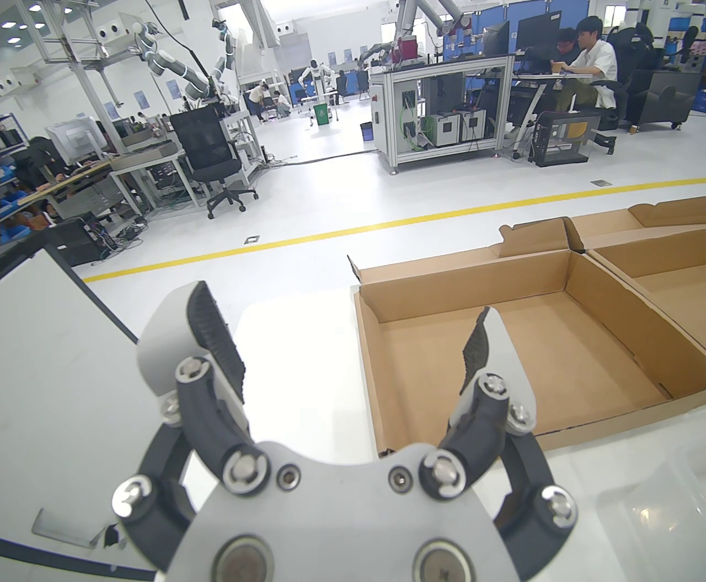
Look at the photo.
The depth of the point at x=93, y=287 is 2.1m.
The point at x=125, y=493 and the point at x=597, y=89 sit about 3.9m from each other.
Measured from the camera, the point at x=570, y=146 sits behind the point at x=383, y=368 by 2.1m.
